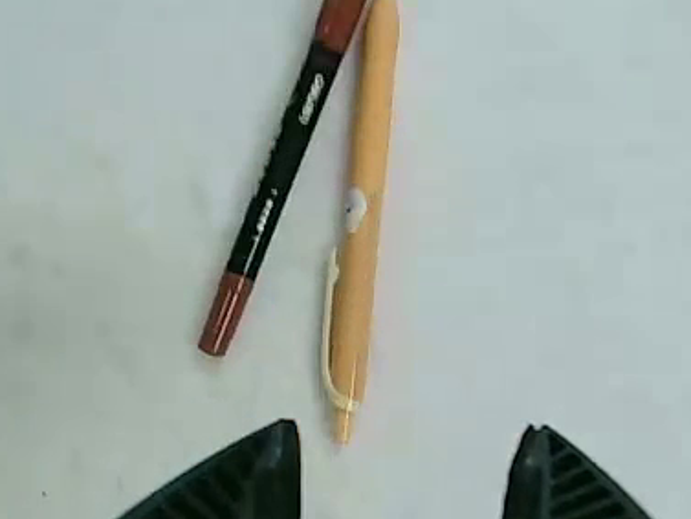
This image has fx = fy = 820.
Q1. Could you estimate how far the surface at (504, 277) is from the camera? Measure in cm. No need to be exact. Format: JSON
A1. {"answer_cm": 28}

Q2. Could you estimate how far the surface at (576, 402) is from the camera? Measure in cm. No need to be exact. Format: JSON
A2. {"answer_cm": 28}

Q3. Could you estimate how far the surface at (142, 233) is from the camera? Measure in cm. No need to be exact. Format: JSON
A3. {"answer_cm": 28}

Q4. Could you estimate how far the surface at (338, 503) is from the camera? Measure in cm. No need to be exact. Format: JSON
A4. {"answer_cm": 27}

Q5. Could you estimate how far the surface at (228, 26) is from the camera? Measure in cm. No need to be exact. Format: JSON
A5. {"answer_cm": 29}

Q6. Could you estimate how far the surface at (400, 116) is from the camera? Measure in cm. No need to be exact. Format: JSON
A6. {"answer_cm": 29}

